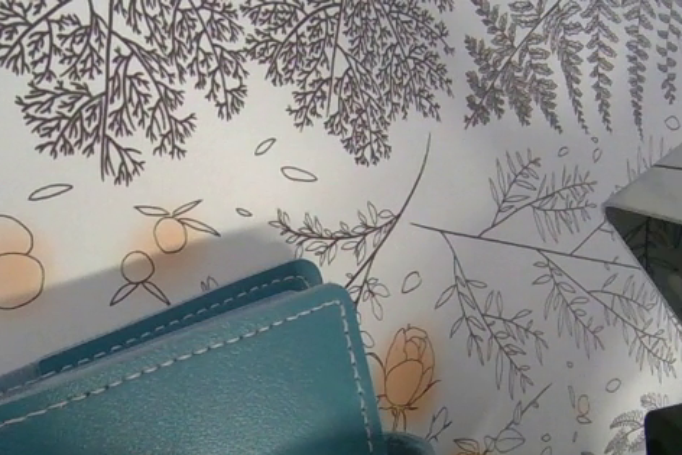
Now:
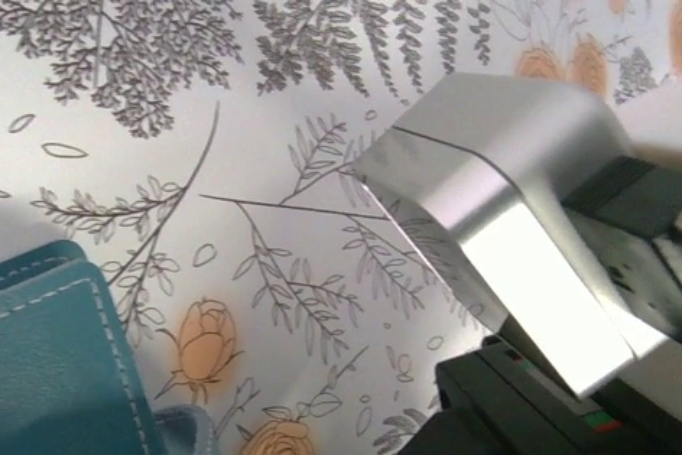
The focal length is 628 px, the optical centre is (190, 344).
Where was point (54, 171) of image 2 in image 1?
[289, 193]
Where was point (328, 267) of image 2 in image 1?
[519, 302]
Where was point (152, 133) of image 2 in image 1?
[372, 161]
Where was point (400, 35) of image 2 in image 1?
[593, 73]
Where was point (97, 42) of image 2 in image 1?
[331, 73]
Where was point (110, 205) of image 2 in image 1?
[334, 229]
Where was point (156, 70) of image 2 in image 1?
[379, 100]
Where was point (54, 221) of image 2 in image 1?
[286, 241]
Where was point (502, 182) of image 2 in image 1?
out of view
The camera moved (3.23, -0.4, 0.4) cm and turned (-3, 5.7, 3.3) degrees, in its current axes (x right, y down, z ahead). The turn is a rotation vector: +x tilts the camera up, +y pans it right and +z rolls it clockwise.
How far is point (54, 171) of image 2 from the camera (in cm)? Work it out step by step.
Match in image 1: (289, 193)
Lens distortion: small
Corrected for the turn = (289, 193) rotated by (3, -5.7, -3.3) degrees = (217, 156)
Parallax in x = 217 − 54 = 163 px
Pixels from centre = 217 − 190 = 27 px
Depth = (focal length × move right − pixels from centre × move ahead) ÷ parallax = (628 × 3.23 − 27 × 0.4) ÷ 163 = (2028.44 − 10.8) ÷ 163 = 2017.64 ÷ 163 = 12.4 cm
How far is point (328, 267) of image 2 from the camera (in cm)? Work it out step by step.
Match in image 1: (519, 302)
Lens distortion: small
Corrected for the turn = (519, 302) rotated by (3, -5.7, -3.3) degrees = (441, 255)
Parallax in x = 441 − 328 = 113 px
Pixels from centre = 441 − 190 = 251 px
Depth = (focal length × move right − pixels from centre × move ahead) ÷ parallax = (628 × 3.23 − 251 × 0.4) ÷ 113 = (2028.44 − 100.4) ÷ 113 = 1928.04 ÷ 113 = 17.1 cm
